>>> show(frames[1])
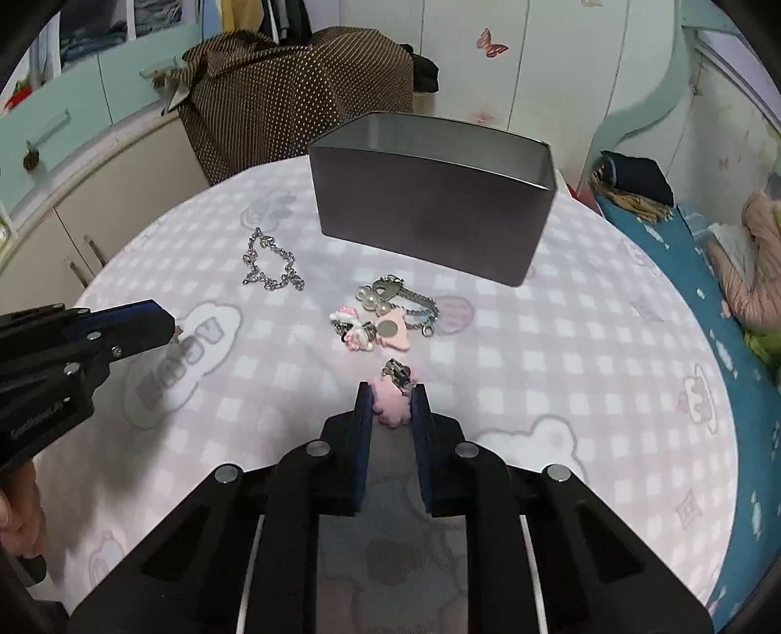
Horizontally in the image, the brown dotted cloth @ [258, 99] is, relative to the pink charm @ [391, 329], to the left.
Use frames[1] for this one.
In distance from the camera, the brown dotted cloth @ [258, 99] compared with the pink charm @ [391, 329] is farther.
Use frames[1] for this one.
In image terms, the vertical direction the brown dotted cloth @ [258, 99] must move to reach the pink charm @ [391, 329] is down.
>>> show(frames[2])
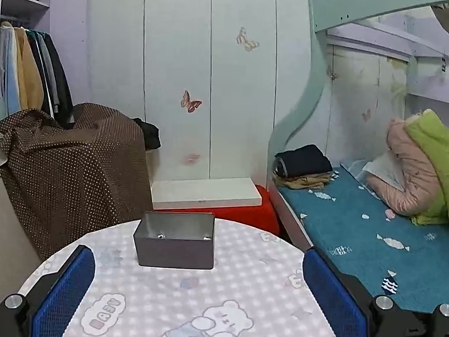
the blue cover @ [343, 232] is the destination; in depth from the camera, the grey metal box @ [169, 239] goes farther
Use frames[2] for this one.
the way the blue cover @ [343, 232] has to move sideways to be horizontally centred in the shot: left.
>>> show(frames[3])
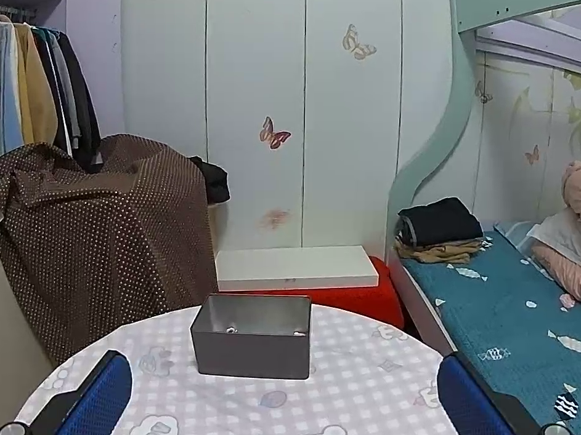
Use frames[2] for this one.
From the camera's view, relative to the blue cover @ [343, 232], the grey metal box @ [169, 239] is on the left.
